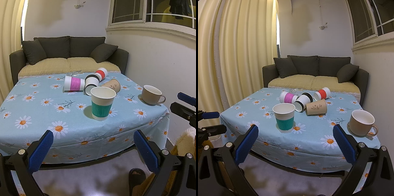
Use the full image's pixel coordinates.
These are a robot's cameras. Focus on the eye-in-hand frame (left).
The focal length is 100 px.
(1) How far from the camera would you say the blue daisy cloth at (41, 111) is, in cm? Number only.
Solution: 31.5
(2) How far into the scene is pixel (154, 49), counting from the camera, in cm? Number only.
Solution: 74.6
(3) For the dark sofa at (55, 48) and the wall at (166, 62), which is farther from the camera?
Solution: dark sofa
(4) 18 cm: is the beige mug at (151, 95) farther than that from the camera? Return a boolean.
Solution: true
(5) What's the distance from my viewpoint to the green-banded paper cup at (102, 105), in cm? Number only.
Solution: 27.9
